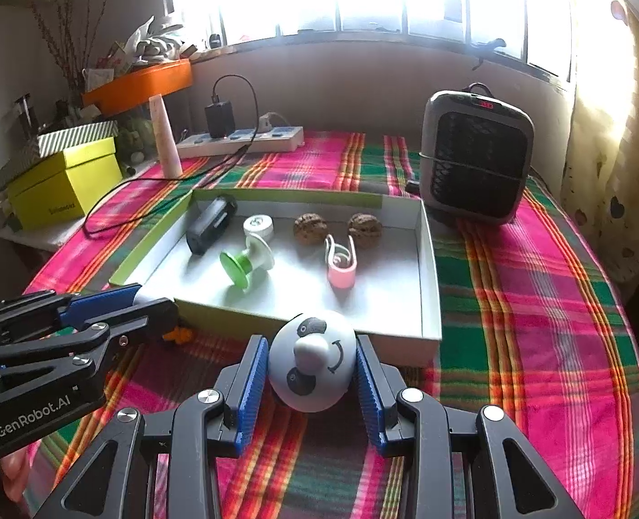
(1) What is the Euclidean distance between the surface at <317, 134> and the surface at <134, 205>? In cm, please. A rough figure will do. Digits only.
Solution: 35
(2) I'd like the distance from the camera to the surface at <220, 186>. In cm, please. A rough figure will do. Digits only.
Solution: 35
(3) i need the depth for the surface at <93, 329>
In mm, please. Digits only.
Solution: 83
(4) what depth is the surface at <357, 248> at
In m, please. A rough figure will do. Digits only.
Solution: 0.24
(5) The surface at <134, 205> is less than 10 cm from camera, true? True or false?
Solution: False
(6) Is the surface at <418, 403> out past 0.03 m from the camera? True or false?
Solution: True
